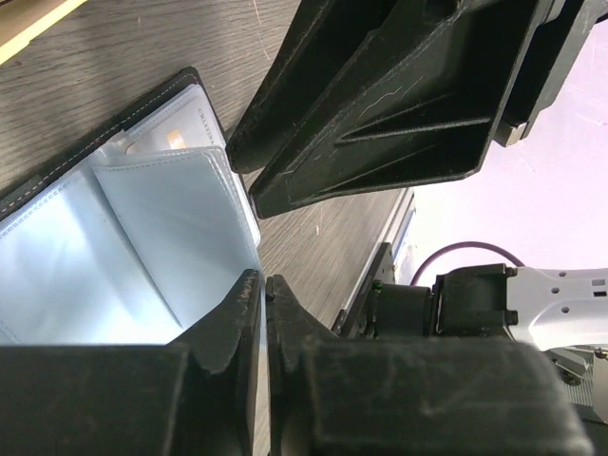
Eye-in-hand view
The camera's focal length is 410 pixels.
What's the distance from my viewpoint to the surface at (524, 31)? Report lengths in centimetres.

About 11.1 cm from the camera.

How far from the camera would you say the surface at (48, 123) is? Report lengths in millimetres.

It's roughly 132 mm from the lens.

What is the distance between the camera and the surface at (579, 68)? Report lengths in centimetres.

Its depth is about 55.8 cm.

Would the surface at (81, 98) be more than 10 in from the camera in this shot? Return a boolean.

False

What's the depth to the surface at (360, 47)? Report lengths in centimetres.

Close to 11.7 cm.

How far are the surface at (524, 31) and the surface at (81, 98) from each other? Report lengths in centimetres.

My estimate is 14.2 cm.

